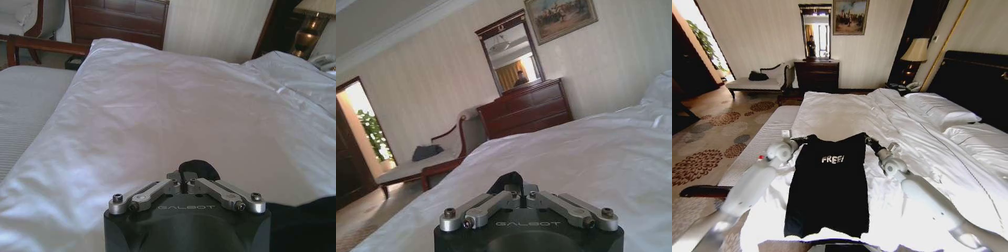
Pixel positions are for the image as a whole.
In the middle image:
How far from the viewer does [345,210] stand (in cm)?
376.8

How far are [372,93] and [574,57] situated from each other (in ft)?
10.800

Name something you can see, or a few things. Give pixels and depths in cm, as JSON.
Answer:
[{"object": "dark wooden dresser", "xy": [526, 109], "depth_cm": 287.2}]

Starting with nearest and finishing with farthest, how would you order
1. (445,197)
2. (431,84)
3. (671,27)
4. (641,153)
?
1. (641,153)
2. (445,197)
3. (671,27)
4. (431,84)

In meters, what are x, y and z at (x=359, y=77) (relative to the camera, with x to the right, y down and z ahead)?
(-2.439, -0.824, 3.999)

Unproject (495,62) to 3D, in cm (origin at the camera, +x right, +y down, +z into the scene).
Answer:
(-11.0, -88.2, 327.3)

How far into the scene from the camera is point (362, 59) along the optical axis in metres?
3.912

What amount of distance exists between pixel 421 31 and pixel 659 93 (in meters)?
3.372

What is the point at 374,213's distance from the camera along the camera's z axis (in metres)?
3.062

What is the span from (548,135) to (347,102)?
4467 millimetres

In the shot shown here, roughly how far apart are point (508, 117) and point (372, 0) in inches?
81.49

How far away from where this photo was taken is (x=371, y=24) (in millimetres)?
3256

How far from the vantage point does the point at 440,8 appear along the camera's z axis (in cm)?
336.4

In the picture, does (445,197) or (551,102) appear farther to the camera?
(551,102)

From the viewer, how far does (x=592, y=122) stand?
1154 mm

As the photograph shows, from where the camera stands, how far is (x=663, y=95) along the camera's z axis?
3.258 ft

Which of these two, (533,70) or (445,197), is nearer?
(445,197)

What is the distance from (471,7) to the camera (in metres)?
3.247
